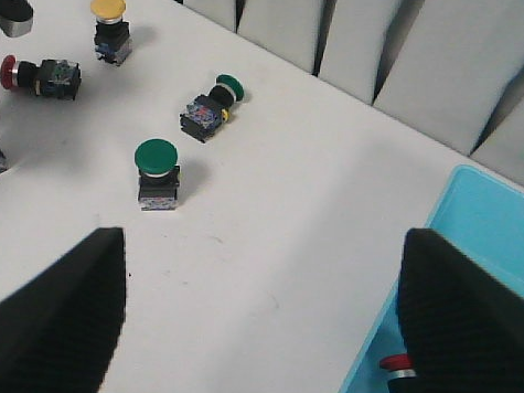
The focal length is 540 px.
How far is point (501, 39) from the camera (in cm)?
48.3
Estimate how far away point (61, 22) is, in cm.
68.6
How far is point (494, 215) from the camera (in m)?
0.492
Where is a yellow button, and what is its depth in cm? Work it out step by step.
Pixel: (106, 6)
Edges: (91, 7), (125, 7)
Size in pixels = 125 - 91 = 34 px
True size: about 3.6 cm
Distance from the camera = focal length * true size / size in pixels = 540 * 3.6 / 34 = 57.2 cm
